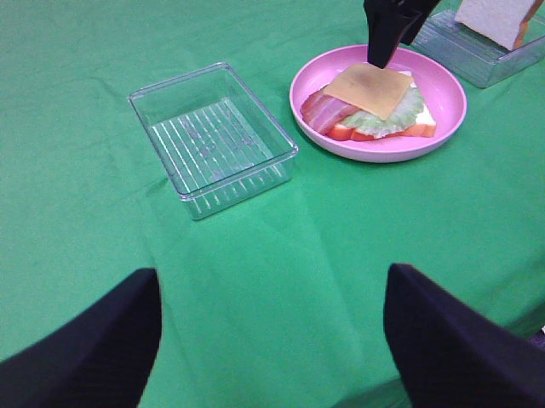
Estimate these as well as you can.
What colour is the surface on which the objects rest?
The surface is green.
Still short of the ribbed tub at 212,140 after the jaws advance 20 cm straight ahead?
Yep.
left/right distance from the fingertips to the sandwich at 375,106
I'd say 13.0 cm to the right.
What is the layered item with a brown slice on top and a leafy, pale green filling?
A sandwich
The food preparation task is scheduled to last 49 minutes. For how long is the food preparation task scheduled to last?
49 minutes
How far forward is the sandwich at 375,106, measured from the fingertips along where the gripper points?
39.6 cm.
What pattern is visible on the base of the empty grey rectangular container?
Parallel lines
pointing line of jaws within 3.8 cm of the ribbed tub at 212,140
Nope.
